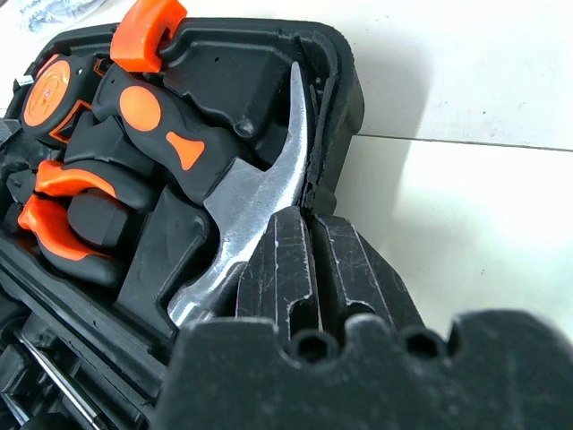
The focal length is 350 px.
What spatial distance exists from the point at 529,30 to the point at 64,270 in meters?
0.22

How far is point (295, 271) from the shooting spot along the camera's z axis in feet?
0.22

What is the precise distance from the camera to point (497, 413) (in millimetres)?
38

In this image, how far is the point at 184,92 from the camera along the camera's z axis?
0.17m

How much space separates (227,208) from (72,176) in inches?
3.58

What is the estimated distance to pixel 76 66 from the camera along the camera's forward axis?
212 millimetres

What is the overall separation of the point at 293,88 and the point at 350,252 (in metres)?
0.08

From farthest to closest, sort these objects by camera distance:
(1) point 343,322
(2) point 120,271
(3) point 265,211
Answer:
(2) point 120,271
(3) point 265,211
(1) point 343,322

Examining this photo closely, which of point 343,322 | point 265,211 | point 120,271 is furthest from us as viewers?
point 120,271

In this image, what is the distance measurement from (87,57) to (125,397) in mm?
193

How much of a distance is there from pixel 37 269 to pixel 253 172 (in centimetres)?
11.5

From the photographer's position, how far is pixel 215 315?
0.400 ft

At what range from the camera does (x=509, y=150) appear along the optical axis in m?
0.13

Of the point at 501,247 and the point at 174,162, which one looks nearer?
the point at 501,247

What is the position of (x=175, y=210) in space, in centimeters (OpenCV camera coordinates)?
(-4.6, -0.2, 14.7)

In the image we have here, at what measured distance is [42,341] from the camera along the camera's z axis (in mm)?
174

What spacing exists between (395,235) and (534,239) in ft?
0.15

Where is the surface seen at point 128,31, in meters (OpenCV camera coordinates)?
(-0.080, -0.093, 0.177)

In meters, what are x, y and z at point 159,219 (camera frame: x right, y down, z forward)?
(-0.053, 0.002, 0.148)

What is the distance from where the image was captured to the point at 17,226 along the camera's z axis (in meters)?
0.18

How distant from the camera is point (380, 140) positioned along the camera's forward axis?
0.491ft
